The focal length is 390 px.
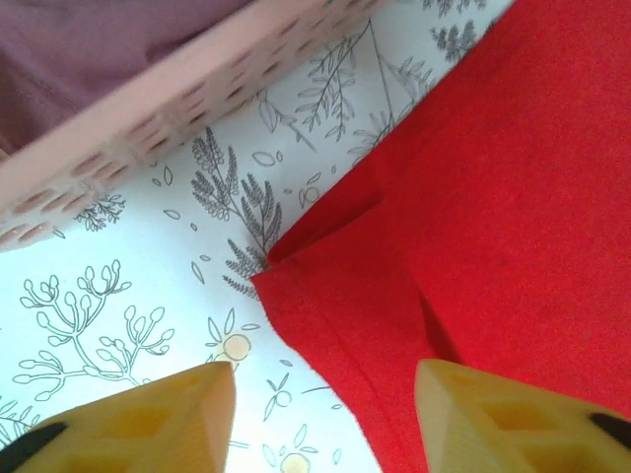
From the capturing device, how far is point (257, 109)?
14.9cm

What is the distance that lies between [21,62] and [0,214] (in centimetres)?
7.8

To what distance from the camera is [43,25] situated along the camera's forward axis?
0.115 meters

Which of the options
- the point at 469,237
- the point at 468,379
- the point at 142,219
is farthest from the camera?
the point at 469,237

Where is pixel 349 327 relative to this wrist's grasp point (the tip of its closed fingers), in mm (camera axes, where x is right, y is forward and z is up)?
(11, 61, -2)

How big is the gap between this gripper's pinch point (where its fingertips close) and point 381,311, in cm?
6.8

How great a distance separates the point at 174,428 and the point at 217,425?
20mm

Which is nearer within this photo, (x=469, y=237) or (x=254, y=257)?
(x=254, y=257)

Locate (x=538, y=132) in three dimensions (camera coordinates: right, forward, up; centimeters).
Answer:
(10.4, 18.0, 5.0)

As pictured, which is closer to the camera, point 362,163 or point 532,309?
point 362,163

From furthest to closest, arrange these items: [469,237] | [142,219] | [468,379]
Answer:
[469,237], [142,219], [468,379]

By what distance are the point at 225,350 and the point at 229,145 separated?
80 millimetres

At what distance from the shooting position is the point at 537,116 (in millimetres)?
180

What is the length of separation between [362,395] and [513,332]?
0.264ft

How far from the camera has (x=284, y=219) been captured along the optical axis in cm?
15.3

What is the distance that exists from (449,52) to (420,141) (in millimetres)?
42

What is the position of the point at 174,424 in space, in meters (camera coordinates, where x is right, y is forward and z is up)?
(-0.024, 0.064, -0.031)

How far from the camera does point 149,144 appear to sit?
0.361 feet

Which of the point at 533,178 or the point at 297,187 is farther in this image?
the point at 533,178

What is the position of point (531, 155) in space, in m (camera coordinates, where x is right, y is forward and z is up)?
(0.101, 0.180, 0.039)

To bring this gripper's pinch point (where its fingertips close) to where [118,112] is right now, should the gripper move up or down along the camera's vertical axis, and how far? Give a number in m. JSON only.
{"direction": "up", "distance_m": 0.058}

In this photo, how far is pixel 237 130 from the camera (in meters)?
0.147

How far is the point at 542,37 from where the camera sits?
178 mm

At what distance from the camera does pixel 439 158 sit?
167mm

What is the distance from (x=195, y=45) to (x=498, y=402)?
8.9 cm

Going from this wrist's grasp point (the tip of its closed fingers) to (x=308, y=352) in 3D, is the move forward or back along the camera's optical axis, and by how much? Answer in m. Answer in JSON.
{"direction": "forward", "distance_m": 0.061}

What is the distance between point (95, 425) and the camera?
0.064 metres
